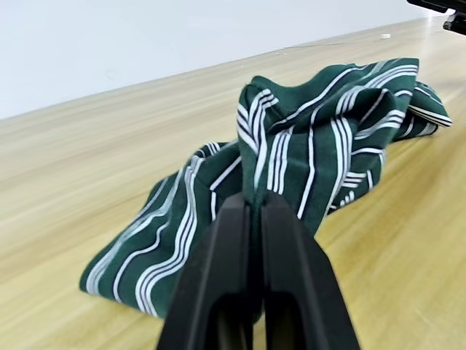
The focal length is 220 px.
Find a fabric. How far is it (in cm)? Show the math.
Location: (314, 138)
Edges: (103, 296), (409, 58)
Size in pixels = sqrt((409 - 103)^2 + (296 - 58)^2) = 388 px
Physical size ≈ 27.6 cm
Distance = focal length * physical size / size in pixels = 220 * 27.6 / 388 = 15.6 cm
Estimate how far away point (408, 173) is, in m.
0.18
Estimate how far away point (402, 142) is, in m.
0.22
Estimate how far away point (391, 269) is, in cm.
12.3
